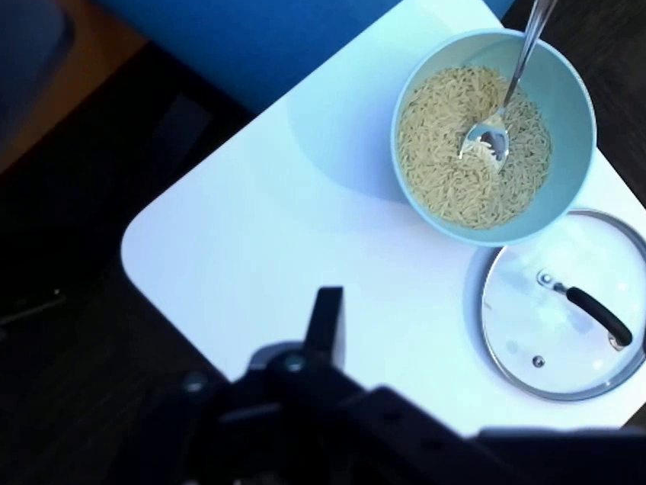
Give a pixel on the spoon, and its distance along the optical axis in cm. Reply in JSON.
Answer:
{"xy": [495, 132], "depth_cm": 41.9}

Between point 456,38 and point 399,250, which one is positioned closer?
point 456,38

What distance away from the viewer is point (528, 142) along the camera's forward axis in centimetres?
41.9

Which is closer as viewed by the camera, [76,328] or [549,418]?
[549,418]

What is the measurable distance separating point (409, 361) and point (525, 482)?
1.299 feet

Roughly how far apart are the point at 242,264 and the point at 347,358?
114mm

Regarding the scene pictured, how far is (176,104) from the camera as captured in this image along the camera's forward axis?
1.104 meters

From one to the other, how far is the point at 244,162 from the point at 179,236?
76 mm

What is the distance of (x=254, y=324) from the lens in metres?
0.453

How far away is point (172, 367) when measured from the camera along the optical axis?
3.631 ft

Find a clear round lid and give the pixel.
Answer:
(528,326)

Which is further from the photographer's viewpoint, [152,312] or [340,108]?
[152,312]

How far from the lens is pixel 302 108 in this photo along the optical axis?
44.5cm

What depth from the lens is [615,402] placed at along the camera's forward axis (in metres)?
0.465

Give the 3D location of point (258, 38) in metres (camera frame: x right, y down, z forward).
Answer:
(-0.067, -0.216, 0.605)

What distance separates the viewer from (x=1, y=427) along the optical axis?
1099 mm

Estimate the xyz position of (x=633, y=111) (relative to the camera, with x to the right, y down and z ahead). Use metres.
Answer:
(0.639, -0.270, 1.089)

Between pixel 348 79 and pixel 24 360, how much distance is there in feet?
3.025

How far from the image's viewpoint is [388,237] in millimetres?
454

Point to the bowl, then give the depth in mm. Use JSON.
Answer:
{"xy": [572, 139], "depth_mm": 398}
